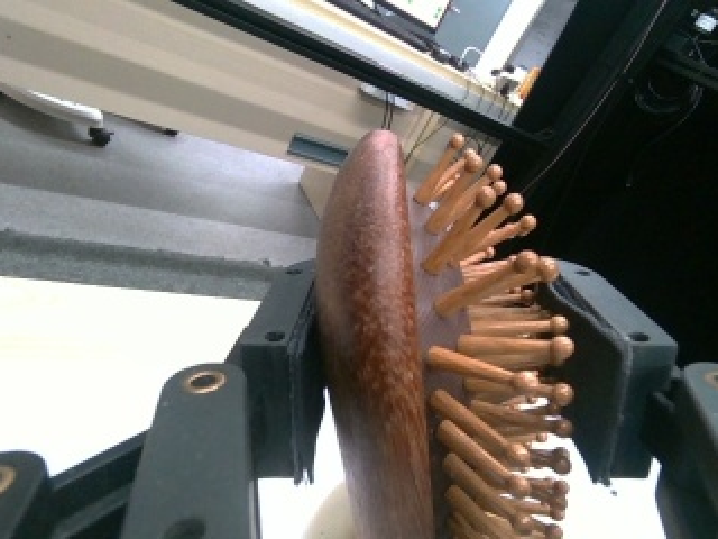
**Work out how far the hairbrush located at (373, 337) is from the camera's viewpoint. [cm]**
I'd estimate 7.1 cm.

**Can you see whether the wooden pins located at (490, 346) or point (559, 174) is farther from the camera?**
Probably point (559, 174).

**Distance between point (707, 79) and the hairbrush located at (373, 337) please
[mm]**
The distance is about 1357 mm.

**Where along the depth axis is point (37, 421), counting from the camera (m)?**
Point (37, 421) sits about 0.235 m away.

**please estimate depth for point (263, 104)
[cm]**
Around 127.8 cm.

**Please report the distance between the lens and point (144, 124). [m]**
1.881 m or so.

